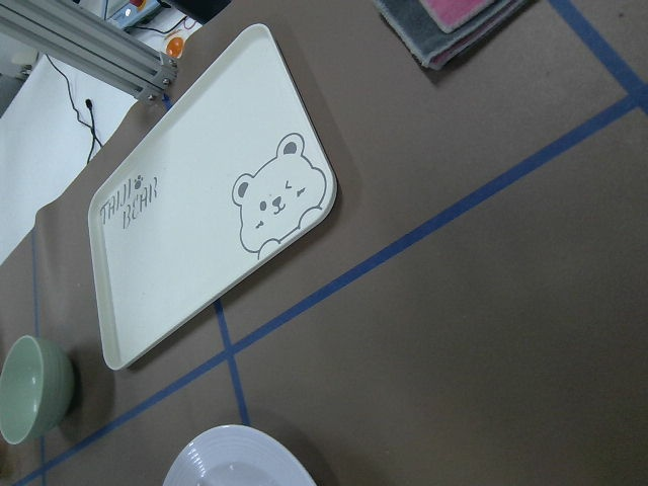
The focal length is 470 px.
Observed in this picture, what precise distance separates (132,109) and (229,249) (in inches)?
12.63

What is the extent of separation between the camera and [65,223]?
73.7 cm

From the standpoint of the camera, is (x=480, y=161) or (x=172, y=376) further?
(x=172, y=376)

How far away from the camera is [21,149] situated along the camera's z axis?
1226 millimetres

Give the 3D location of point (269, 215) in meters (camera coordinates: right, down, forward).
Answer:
(-0.053, -0.026, 0.457)

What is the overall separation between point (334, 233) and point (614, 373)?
0.23 meters

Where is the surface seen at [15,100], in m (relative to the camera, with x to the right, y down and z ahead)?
(-0.893, -0.407, 1.346)

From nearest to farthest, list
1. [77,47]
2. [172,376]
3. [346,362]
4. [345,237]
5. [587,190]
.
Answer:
[587,190] → [346,362] → [345,237] → [172,376] → [77,47]

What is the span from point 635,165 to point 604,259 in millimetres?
60

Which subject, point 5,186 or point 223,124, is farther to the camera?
point 5,186

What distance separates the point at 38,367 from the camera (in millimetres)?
643

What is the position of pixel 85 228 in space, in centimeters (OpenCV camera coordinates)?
(-35.4, -1.9, 69.2)

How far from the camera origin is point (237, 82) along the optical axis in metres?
0.53

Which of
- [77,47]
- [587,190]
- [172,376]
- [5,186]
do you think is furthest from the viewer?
[5,186]

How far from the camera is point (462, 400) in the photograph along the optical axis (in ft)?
1.03

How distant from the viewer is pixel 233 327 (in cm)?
46.0

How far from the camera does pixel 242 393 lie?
0.44 meters

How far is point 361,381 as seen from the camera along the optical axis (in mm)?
362

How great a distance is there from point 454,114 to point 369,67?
10.4 cm

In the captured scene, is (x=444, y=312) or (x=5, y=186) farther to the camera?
(x=5, y=186)

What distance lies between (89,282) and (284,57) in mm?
414

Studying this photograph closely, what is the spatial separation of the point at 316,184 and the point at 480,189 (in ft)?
0.50

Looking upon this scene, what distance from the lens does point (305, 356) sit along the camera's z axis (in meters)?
0.40
